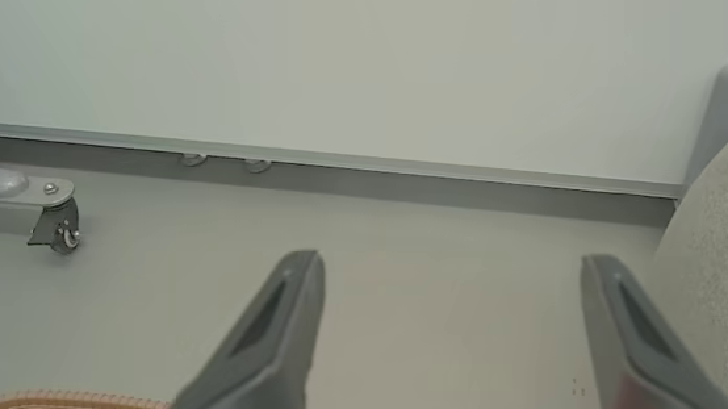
I'm trying to tell which is farther from the camera, the point at column 710, row 182 or the point at column 38, row 228. Answer: point at column 38, row 228
What's the depth of the point at column 168, row 218 in this frame (centimeters)? Just the number. Answer: 84
In the actual world, the point at column 129, row 193 is how far from the point at column 710, row 182 (centimeters)? Just the number. Answer: 71
Please compute the straight-line distance between the point at column 38, row 228 and the point at column 301, row 187. Measure in centimeters. Just the number. Answer: 31
Please compare the point at column 129, row 193 and the point at column 174, row 371 and say which is nearer to the camera. Answer: point at column 174, row 371
Distance of the point at column 301, row 187 from camera < 50 cm? Answer: no
The point at column 239, row 218 — depth (centimeters)? Just the number. Answer: 83
